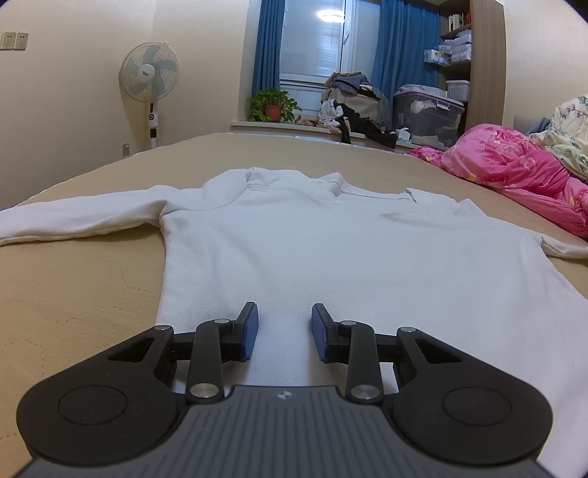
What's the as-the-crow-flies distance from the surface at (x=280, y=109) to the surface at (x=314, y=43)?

roughly 90.5 centimeters

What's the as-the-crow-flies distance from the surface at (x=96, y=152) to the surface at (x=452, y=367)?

roughly 198.9 centimeters

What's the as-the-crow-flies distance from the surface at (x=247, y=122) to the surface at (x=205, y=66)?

roughly 57.6 centimeters

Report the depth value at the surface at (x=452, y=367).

roughly 6.4 centimeters

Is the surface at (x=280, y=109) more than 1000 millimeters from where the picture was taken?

yep

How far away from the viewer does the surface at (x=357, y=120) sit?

roughly 192.3 centimeters

